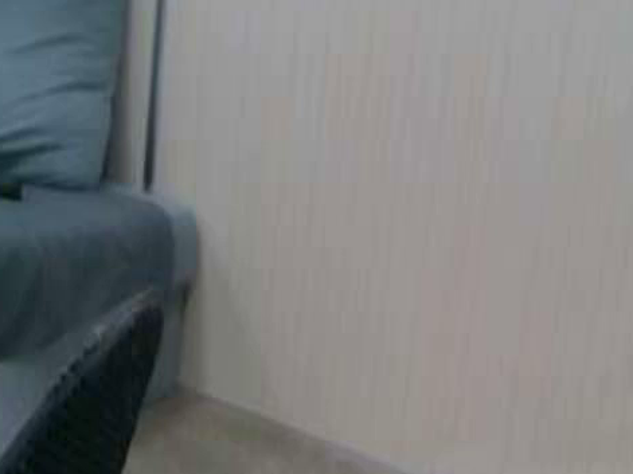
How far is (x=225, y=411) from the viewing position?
1272 mm

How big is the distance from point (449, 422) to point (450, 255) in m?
0.223

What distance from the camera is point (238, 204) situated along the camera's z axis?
1266 millimetres

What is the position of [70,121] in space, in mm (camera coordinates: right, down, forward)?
(-433, -153, 1237)

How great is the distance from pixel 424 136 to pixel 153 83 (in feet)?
1.797

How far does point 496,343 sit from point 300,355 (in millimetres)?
371

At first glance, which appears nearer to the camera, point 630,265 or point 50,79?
point 630,265

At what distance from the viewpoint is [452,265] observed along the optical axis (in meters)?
1.104

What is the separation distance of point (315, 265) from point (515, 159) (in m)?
0.390

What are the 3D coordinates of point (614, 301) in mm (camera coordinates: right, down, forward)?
(481, 77, 997)

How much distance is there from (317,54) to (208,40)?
223 mm

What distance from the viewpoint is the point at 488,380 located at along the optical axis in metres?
1.092

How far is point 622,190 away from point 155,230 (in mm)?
792

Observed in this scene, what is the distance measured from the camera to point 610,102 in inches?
38.50

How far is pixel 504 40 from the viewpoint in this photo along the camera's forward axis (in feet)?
3.409

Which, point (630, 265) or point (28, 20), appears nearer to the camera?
point (630, 265)

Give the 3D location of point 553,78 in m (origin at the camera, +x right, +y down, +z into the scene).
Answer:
(0.379, -0.190, 1.012)

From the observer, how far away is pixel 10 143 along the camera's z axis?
118.9 centimetres

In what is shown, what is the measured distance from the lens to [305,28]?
118.3 centimetres

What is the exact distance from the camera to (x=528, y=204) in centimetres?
104.2

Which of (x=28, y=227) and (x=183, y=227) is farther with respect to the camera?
(x=183, y=227)
